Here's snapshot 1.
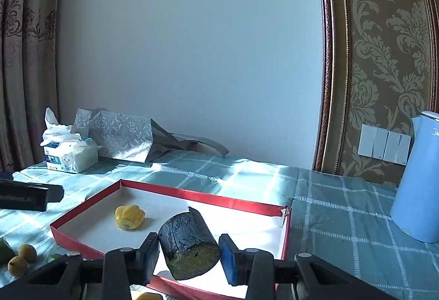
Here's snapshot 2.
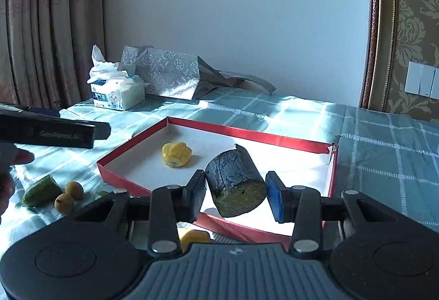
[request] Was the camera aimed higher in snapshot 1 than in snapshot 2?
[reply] yes
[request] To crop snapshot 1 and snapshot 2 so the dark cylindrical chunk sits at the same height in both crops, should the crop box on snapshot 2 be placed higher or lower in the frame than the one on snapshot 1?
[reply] higher
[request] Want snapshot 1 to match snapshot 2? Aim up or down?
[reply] down
